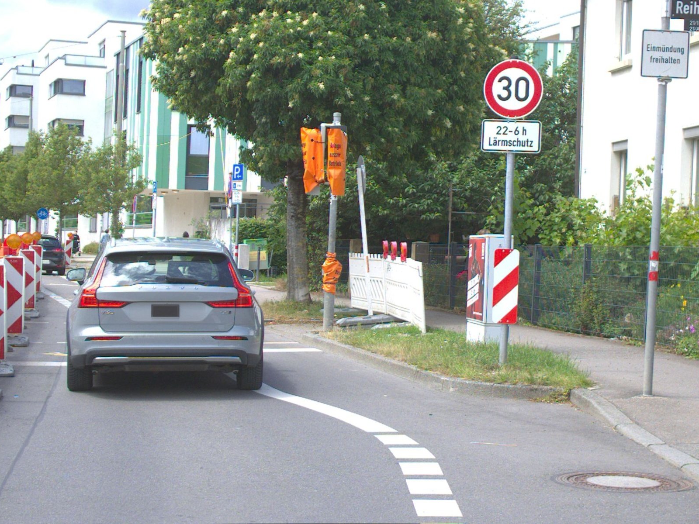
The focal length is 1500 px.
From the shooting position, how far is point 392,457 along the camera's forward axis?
33.3ft

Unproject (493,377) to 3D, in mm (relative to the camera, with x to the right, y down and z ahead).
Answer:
(1389, 1105, 14486)

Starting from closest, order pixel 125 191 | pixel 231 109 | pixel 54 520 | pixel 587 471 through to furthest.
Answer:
pixel 54 520 < pixel 587 471 < pixel 231 109 < pixel 125 191

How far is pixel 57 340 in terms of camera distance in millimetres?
20599

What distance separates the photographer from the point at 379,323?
23219mm

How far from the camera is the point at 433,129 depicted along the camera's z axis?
25.6 m

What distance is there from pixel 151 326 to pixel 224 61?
40.1 ft

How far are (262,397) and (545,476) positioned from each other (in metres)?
4.86

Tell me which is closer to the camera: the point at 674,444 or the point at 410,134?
the point at 674,444

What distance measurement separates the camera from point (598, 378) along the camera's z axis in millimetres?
14112

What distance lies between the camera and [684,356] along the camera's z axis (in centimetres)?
1795

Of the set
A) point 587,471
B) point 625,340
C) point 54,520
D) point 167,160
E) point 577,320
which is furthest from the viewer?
point 167,160

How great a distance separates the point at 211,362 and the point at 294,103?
38.4 ft

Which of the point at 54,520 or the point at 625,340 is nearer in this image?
the point at 54,520

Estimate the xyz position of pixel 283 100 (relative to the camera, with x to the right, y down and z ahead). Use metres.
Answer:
(-1.05, -2.57, 23.99)

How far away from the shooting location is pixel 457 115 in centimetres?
2581

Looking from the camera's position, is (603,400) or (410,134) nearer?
(603,400)

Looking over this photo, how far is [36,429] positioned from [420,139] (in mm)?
14436

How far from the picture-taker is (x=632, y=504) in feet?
28.0

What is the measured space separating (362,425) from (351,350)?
680 cm

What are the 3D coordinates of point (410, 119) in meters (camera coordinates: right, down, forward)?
(1.01, -2.33, 24.64)

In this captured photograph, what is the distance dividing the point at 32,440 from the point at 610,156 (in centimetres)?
2189

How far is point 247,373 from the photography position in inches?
548
